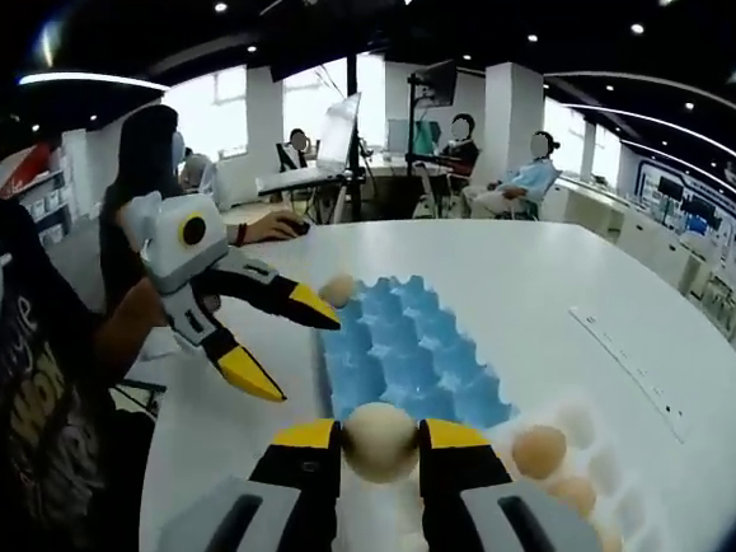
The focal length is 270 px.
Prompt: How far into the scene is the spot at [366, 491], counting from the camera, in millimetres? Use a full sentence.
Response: The spot at [366, 491] has a depth from the camera of 127 millimetres.

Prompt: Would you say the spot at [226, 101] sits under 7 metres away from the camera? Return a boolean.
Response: true

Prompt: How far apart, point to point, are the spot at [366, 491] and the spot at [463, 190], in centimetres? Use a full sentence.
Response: As the crow flies, the spot at [366, 491] to the spot at [463, 190] is 242.3 centimetres.

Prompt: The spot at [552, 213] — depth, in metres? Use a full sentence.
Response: From where the picture was taken, the spot at [552, 213] is about 2.534 metres away.

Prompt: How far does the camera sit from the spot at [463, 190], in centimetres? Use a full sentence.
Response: Relative to the camera, the spot at [463, 190] sits at a depth of 220.6 centimetres.

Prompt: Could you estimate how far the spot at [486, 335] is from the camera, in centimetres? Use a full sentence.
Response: The spot at [486, 335] lies at roughly 30.2 centimetres from the camera.

